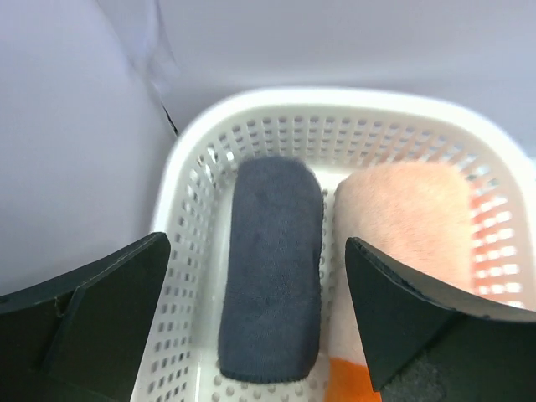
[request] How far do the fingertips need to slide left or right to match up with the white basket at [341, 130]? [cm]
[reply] Right 5.7 centimeters
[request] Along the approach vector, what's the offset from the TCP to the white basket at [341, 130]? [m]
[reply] 0.108 meters
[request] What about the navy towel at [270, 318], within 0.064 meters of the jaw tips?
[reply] No
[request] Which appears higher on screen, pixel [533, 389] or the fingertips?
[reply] The fingertips
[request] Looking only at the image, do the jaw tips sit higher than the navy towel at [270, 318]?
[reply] Yes
